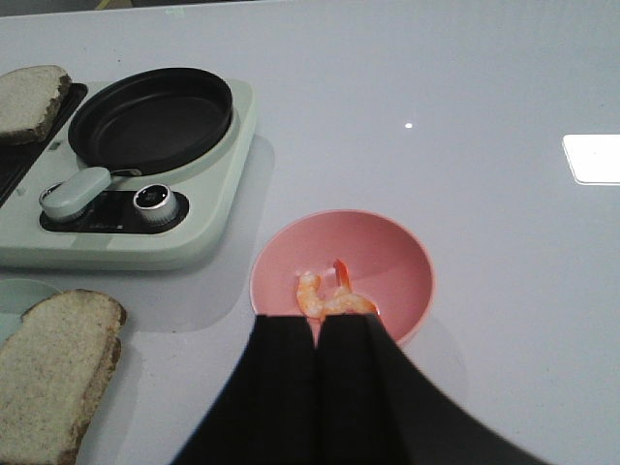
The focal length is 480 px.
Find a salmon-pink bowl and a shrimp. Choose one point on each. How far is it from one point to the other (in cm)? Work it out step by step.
Salmon-pink bowl: pixel (386, 259), depth ~ 38.9 cm
Shrimp: pixel (345, 300), depth ~ 38.1 cm
Offset in the image plane ~ 4.7 cm
Depth offset = 38.9 - 38.1 = 0.8 cm
Straight-line distance = sqrt(offset in the image plane**2 + depth offset**2) = sqrt(4.7**2 + 0.8**2) = 4.8 cm
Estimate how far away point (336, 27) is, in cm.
75.6
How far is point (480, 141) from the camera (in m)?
0.530
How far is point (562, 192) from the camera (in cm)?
46.5
